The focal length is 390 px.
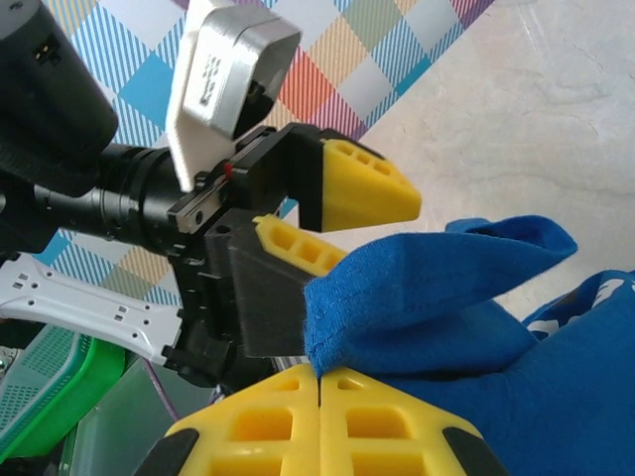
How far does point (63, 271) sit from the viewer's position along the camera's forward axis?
69.7 cm

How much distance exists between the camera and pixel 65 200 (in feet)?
0.67

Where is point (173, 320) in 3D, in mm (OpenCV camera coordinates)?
(-165, 96, 459)

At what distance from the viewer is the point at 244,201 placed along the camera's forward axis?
0.612 ft

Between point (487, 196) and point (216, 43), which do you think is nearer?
point (216, 43)

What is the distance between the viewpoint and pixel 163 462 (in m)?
0.06

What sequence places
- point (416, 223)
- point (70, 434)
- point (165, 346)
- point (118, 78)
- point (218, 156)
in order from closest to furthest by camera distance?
point (218, 156) → point (165, 346) → point (416, 223) → point (118, 78) → point (70, 434)

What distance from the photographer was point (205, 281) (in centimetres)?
16.3

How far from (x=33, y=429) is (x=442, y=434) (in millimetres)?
997

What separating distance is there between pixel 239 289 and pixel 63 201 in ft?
0.42

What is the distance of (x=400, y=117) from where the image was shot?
2.173 ft

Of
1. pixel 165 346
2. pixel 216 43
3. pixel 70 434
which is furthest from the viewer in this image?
pixel 70 434

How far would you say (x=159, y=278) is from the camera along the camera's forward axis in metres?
0.77

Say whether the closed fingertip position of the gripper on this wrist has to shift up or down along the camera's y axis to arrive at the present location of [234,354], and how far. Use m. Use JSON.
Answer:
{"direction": "down", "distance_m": 0.112}

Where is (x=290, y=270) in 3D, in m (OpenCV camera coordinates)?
(-0.008, 0.011, 0.137)

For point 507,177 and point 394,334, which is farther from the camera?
point 507,177

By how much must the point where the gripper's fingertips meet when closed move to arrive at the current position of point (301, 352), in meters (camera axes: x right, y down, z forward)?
(-0.006, 0.010, 0.062)

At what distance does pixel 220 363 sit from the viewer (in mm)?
466

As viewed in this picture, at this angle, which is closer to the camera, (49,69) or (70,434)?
(49,69)

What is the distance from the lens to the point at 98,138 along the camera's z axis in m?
0.18

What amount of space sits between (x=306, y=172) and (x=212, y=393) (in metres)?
0.49

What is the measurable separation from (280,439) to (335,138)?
17.9 centimetres

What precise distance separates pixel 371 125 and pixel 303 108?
0.15m

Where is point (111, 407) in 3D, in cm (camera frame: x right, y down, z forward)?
(-41.9, 34.9, 80.4)

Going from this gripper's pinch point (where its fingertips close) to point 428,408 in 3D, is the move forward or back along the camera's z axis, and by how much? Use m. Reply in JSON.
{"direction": "back", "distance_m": 0.024}

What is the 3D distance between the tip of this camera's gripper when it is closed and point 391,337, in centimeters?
2.2

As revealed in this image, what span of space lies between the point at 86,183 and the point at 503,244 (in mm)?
184
